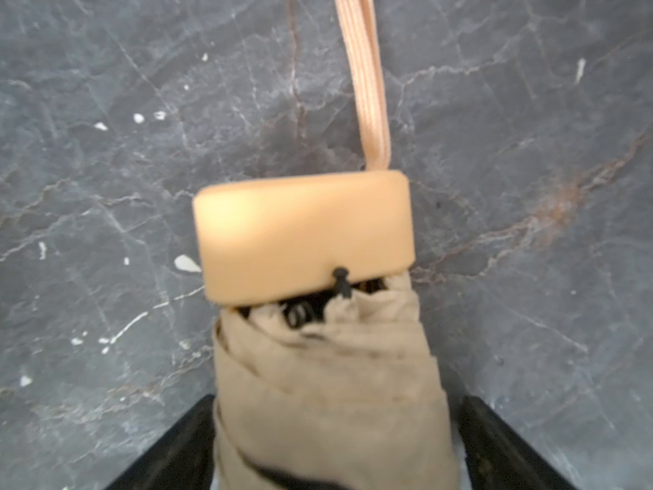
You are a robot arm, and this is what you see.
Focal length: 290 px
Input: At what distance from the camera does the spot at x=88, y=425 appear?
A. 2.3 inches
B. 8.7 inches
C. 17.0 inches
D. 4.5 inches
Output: D. 4.5 inches
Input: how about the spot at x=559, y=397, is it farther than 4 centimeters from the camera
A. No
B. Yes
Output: B. Yes
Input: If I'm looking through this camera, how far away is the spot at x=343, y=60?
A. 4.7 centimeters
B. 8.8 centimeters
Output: B. 8.8 centimeters
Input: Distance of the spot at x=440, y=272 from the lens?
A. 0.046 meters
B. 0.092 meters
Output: B. 0.092 meters
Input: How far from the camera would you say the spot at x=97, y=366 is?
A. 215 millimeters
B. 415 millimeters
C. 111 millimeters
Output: C. 111 millimeters
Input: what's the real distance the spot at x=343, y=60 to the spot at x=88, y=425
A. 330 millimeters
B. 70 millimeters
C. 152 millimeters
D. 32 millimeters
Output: C. 152 millimeters
